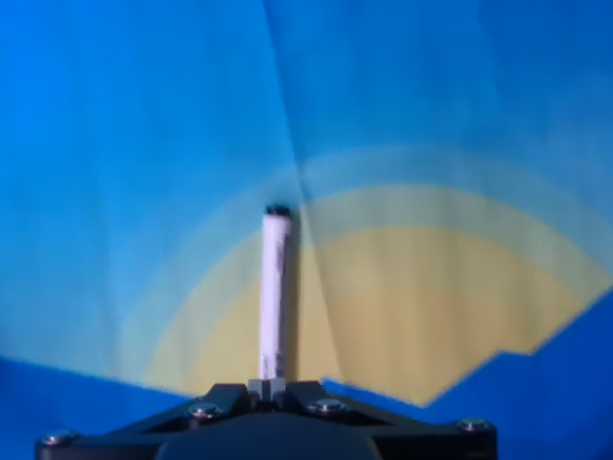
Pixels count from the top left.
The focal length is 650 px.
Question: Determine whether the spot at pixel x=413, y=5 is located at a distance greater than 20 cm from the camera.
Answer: Yep

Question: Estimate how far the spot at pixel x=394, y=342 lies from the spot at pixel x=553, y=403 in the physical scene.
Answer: Roughly 10.1 cm.

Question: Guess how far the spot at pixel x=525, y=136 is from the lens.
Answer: Roughly 37.7 cm from the viewpoint.

